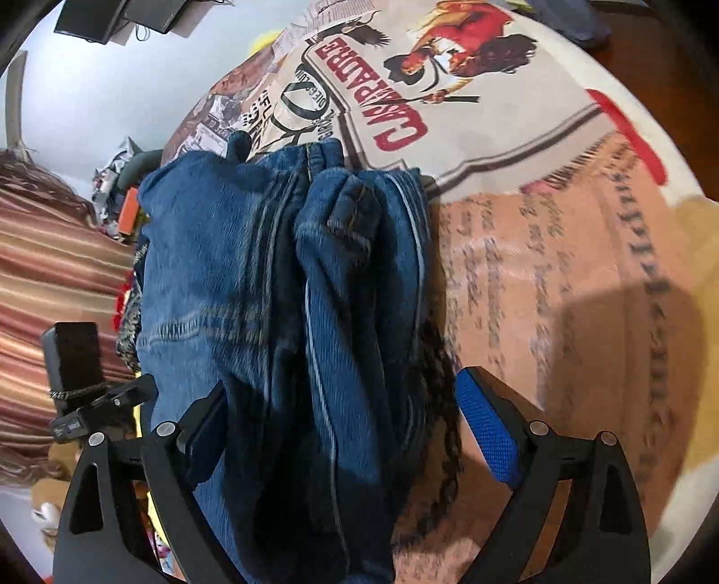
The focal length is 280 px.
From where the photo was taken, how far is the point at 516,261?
99mm

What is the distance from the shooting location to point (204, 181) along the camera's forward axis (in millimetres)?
118

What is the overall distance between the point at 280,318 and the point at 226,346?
0.024 m

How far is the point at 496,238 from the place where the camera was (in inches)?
4.24

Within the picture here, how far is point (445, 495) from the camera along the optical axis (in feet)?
0.324

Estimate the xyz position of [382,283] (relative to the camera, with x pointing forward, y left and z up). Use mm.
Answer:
(120, -14, 6)

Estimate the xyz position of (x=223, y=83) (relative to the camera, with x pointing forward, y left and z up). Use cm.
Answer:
(43.3, 28.6, 48.2)

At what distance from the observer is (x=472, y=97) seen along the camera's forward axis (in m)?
0.146

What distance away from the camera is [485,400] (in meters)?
0.080

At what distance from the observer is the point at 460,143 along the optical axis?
13.7cm

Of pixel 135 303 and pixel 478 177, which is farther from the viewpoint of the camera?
pixel 135 303

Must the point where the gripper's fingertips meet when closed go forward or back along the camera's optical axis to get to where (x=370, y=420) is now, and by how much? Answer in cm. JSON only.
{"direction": "back", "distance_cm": 3.9}

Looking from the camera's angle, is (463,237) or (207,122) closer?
(463,237)

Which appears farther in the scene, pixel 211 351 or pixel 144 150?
pixel 144 150

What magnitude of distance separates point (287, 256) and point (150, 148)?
1923mm

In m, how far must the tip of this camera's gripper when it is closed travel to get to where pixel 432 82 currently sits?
0.245

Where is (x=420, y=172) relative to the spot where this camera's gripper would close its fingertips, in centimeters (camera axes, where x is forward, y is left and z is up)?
(1.3, -3.9, 10.8)

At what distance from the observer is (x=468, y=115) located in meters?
0.141

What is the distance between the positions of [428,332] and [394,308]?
0.070ft

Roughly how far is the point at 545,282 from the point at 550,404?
4.7cm

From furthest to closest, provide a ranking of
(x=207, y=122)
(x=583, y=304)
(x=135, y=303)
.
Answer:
(x=207, y=122) → (x=135, y=303) → (x=583, y=304)

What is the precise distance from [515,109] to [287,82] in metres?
0.297

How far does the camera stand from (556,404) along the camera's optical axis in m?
0.075

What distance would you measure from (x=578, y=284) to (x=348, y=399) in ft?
0.318

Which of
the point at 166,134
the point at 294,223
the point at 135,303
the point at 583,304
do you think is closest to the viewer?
the point at 583,304

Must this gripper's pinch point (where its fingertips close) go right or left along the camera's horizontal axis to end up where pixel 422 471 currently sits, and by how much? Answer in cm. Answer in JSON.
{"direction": "right", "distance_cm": 3.3}

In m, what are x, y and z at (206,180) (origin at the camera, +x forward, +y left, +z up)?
(0.118, 0.073, 0.060)
